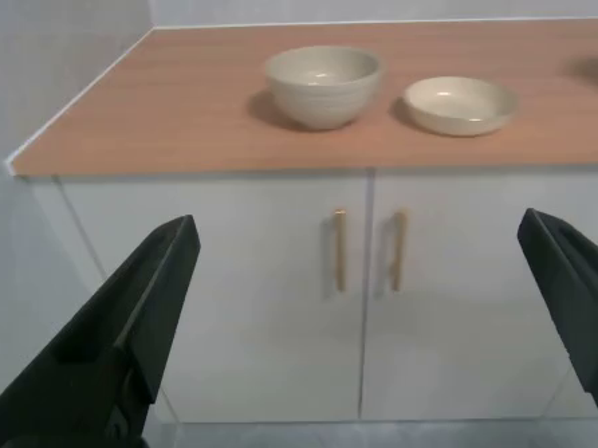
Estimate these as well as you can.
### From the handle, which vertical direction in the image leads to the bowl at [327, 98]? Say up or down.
Up

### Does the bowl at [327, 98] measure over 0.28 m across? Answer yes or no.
No

